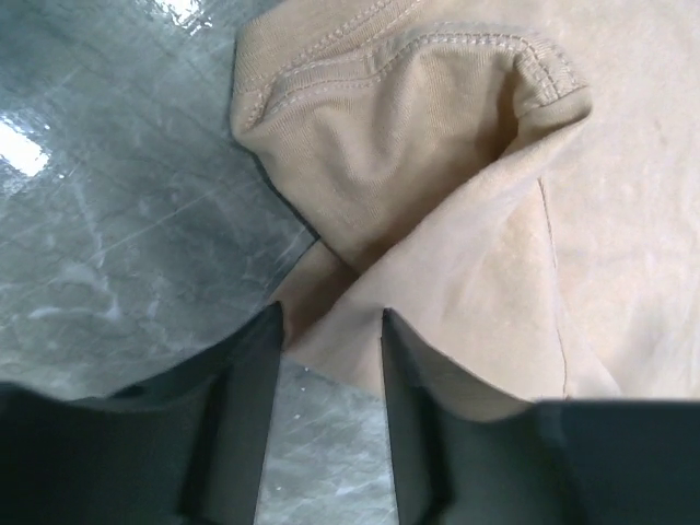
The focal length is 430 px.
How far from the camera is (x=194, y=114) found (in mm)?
127

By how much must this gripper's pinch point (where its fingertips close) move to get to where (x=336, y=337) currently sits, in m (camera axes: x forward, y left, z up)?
(0.014, -0.001, -0.010)

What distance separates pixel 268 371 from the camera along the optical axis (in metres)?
0.118

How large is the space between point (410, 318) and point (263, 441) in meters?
0.083

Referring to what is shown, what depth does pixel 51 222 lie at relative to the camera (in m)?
0.122

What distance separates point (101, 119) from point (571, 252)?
22.7cm

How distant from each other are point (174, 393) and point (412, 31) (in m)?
0.121

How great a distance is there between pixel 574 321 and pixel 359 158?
19.8cm

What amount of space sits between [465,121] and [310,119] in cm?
5.4

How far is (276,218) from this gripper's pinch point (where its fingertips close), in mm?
40

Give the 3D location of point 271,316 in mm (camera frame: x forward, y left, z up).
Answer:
(131, 23, -16)

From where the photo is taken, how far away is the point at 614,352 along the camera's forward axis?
309 millimetres

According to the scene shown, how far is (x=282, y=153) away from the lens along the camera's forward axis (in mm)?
130

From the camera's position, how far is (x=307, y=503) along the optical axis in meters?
0.224

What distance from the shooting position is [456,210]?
0.469 feet

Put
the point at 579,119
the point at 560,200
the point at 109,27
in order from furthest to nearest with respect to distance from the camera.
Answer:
the point at 560,200 → the point at 579,119 → the point at 109,27

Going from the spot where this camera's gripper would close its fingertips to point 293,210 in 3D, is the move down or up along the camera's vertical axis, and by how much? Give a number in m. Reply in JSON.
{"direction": "up", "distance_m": 0.037}

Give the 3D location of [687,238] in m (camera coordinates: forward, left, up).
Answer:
(0.290, -0.232, 0.018)

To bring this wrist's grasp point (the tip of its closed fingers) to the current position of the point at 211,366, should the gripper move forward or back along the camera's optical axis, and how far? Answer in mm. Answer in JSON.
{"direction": "back", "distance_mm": 59}

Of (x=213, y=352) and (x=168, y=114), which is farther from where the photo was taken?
(x=168, y=114)

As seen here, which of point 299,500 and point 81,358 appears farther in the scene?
point 299,500

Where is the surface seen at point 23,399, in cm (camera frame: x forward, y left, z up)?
(3.6, 2.7, -1.1)

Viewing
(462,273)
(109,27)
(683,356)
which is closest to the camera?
(109,27)

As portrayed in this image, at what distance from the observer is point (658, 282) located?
296 millimetres

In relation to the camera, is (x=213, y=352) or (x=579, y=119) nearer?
(x=213, y=352)

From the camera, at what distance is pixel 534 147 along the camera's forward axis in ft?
0.452

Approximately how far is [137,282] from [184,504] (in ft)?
0.293
